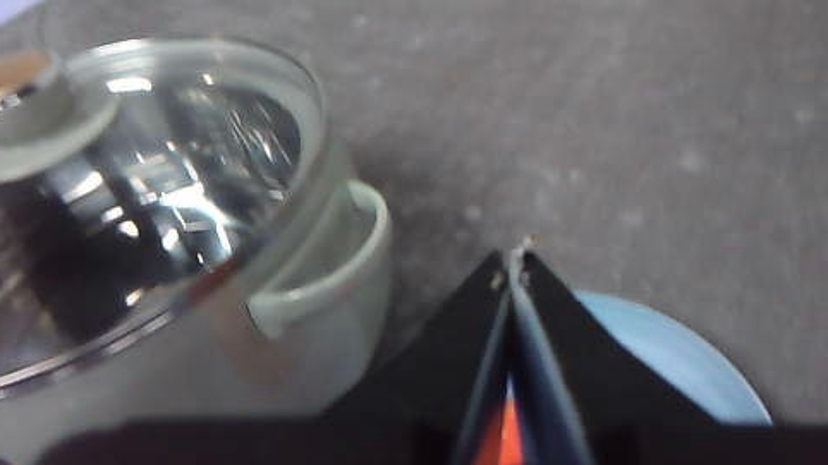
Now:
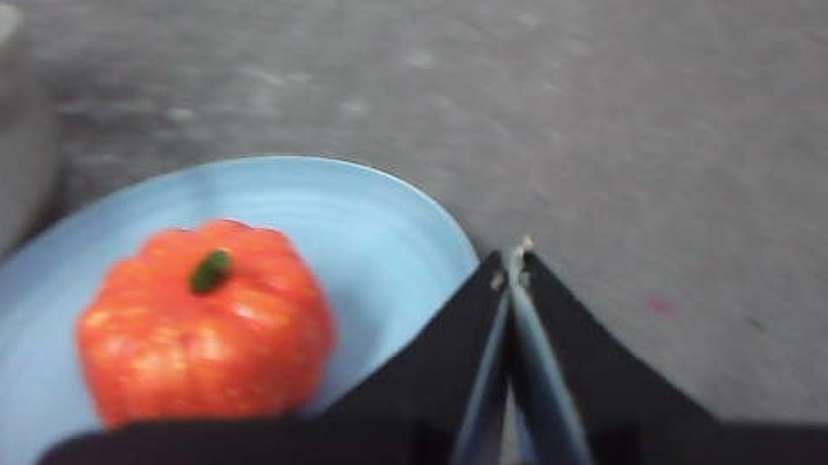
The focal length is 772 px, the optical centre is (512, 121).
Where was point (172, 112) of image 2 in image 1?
[466, 210]
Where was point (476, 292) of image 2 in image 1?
on the gripper
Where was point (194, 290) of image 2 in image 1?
out of view
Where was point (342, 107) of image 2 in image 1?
[620, 215]
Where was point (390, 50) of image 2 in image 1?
[660, 147]
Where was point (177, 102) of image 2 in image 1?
[469, 198]
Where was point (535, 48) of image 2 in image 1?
[812, 154]
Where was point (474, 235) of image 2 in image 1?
[764, 393]
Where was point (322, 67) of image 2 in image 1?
[595, 165]
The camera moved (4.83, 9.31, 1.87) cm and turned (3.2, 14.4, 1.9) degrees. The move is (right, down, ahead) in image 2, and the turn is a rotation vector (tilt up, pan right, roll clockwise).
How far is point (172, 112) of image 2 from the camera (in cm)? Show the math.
In image 1: (466, 210)
Lens distortion: small
Corrected for the turn = (466, 210) rotated by (-3.2, -14.4, -1.9) degrees = (267, 265)
Parallax in y = 265 - 112 = 153 px
Pixels from centre = 265 - 121 = 144 px
Depth = (focal length · move down - pixels from centre · move ahead) / parallax = (772 · 9.31 - 144 · 1.87) / 153 = (7187.32 - 269.28) / 153 = 6918.04 / 153 = 45.2 cm
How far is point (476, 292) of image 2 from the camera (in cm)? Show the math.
In image 1: it moves with the camera, so can't triangulate
Depth by eye ≈ 10.9 cm
